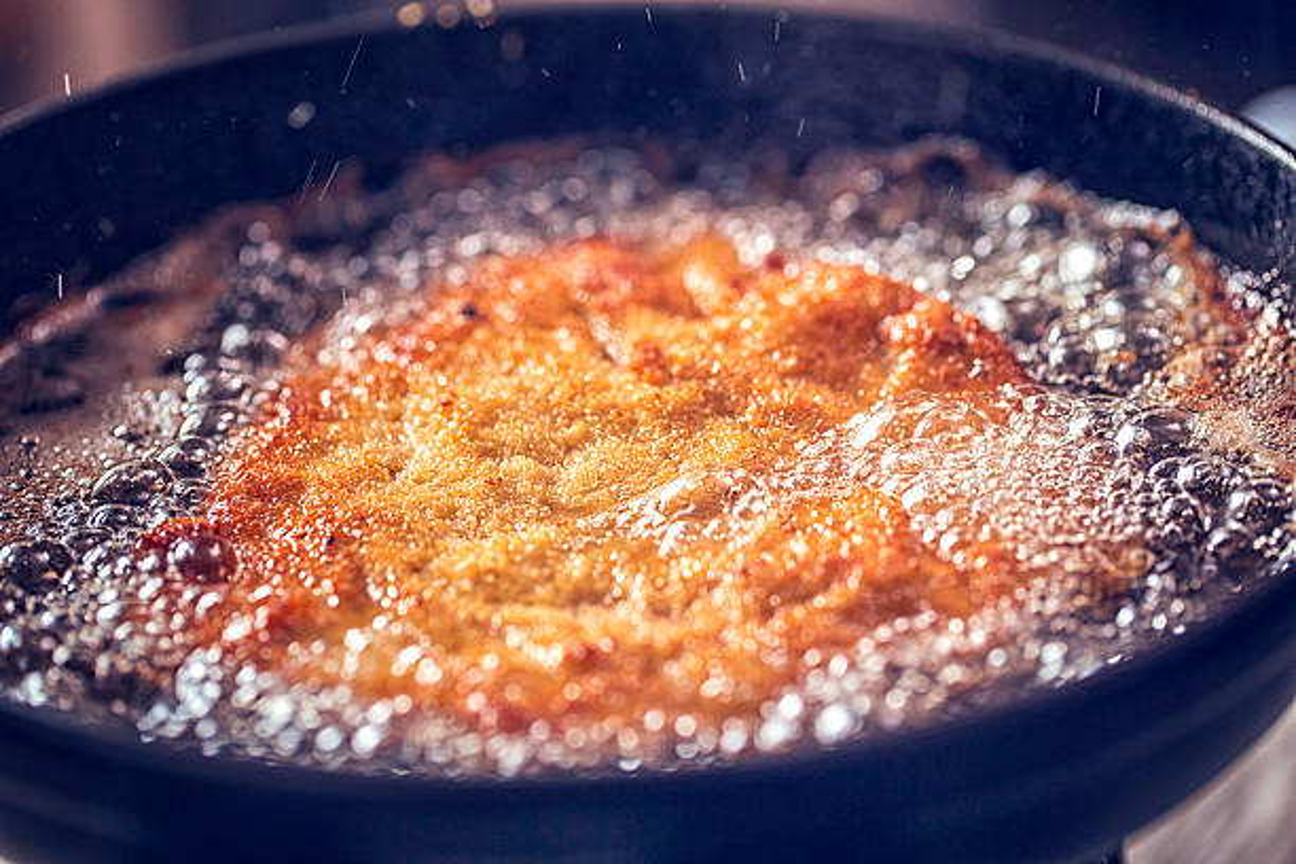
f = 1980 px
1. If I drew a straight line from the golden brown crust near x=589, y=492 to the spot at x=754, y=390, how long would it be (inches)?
1.8 inches
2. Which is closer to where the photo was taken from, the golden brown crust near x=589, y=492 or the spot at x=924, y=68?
the golden brown crust near x=589, y=492
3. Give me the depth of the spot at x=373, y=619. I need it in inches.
13.7 inches
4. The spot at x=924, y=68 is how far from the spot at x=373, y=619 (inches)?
8.5 inches
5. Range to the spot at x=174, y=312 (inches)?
17.7 inches
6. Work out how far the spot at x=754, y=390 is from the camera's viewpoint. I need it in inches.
15.8 inches
